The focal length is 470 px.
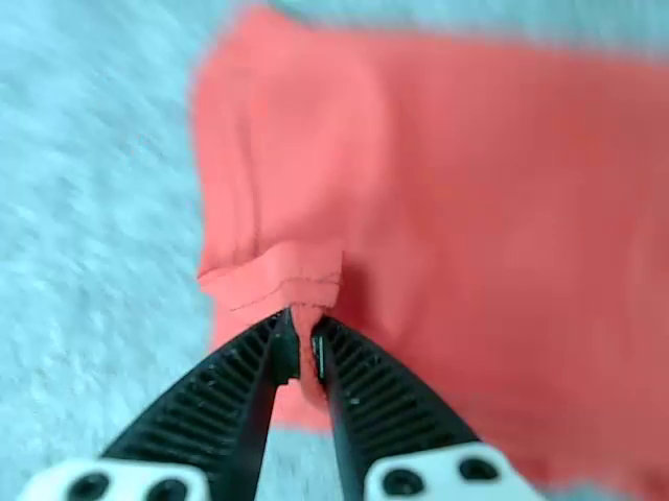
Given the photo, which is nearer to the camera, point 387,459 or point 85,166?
point 387,459

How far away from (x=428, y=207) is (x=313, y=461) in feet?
0.355

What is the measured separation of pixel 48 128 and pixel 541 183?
162 mm

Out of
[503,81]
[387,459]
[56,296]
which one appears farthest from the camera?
[56,296]

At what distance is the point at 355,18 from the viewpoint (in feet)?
0.496

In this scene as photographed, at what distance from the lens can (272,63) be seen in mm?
152

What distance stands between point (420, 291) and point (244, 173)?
0.234 feet

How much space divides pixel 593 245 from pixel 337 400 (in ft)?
0.357

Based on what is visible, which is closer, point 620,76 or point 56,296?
point 620,76

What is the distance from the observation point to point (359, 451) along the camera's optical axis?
0.267 ft

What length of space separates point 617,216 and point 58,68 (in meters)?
0.186

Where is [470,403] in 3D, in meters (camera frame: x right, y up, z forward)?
(0.052, -0.055, 0.166)

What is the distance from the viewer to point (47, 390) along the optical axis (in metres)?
0.180

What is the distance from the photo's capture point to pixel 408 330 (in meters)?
0.164

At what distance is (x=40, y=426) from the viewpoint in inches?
7.23

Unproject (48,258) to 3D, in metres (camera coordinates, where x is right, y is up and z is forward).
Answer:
(-0.097, -0.005, 0.169)

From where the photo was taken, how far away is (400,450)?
0.081m

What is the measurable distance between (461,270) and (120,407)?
0.446 feet

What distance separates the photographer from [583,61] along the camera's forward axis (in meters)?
0.152

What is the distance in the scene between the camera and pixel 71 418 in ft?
0.600

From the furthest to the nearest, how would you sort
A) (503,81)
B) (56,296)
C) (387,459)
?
(56,296) → (503,81) → (387,459)

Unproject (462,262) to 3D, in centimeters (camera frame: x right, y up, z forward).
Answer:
(4.7, -0.6, 15.9)

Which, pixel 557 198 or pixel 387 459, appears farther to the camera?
pixel 557 198
